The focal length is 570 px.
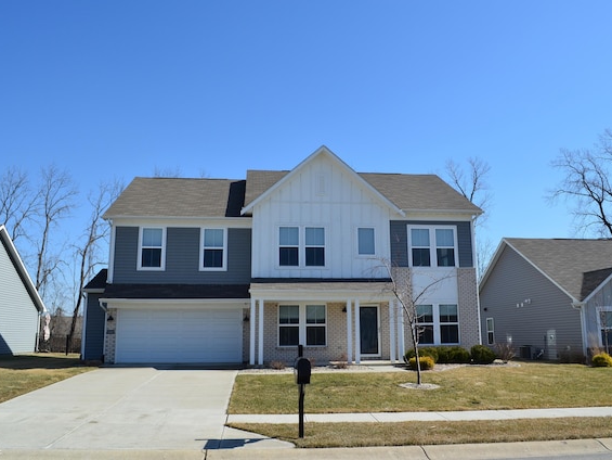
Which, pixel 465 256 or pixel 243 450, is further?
pixel 465 256

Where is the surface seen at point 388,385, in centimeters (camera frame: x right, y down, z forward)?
(234, 441, 1625)

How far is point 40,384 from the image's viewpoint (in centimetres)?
1647

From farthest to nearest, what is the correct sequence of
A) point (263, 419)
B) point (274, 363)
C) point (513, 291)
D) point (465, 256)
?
point (513, 291) > point (465, 256) > point (274, 363) > point (263, 419)

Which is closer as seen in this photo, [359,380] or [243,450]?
[243,450]

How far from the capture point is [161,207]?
25198 mm

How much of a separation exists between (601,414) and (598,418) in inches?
24.0

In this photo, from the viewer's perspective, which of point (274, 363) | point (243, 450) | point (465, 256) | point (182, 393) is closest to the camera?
point (243, 450)

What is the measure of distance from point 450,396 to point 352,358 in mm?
9053

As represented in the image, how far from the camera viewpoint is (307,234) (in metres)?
24.3

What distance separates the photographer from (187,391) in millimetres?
15780

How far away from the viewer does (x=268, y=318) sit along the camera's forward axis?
23.7m

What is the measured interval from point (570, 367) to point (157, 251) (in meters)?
17.2

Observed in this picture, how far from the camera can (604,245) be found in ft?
105

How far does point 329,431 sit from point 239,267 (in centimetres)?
1463

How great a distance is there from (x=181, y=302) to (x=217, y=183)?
25.5 ft

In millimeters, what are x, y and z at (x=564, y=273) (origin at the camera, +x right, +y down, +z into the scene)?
(12737, 2159, 28034)

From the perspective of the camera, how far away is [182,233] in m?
24.7

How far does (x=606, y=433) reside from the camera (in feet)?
34.1

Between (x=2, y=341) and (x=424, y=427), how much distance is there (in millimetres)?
26662

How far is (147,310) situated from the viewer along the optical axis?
23764 millimetres

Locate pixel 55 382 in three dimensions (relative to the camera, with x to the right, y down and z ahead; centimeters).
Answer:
(-745, 453, 1720)

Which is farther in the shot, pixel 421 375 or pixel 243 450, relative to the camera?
pixel 421 375
